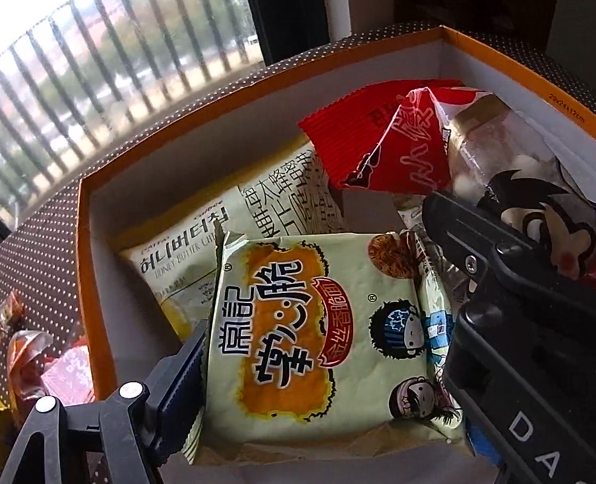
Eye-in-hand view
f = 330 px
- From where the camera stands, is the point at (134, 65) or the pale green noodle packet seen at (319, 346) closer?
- the pale green noodle packet seen at (319, 346)
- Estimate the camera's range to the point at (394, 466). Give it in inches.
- approximately 5.8 in
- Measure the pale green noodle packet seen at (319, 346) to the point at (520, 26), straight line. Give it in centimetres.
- approximately 60.1 cm
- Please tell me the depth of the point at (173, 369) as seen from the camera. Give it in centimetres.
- approximately 8.7 cm
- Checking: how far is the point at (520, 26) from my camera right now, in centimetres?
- approximately 36.9 cm
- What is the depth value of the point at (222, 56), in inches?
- approximately 20.5 in
